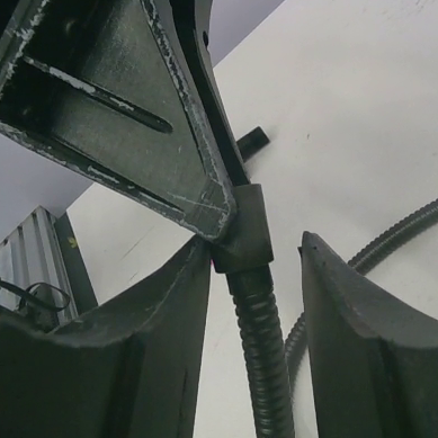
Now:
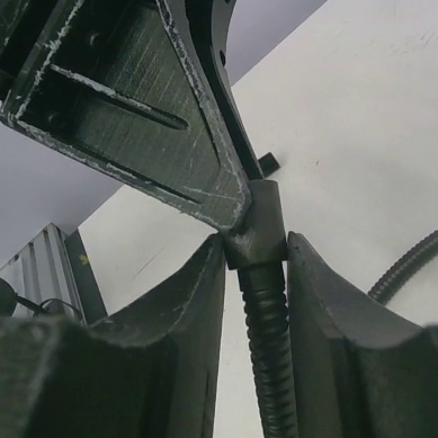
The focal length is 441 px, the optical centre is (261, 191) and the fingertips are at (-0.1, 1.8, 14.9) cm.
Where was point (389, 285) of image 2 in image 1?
[361, 265]
